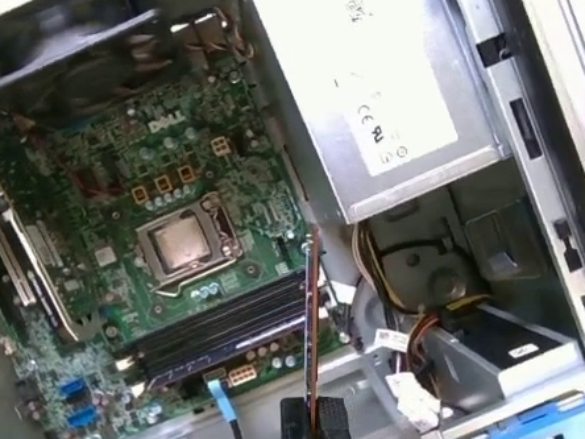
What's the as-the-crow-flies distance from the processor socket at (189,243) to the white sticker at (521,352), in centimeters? 22.8 centimeters
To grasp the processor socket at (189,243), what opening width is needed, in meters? 0.068 meters
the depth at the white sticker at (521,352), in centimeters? 25.6 centimeters
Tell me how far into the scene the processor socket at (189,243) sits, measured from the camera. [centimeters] 37.7 centimeters
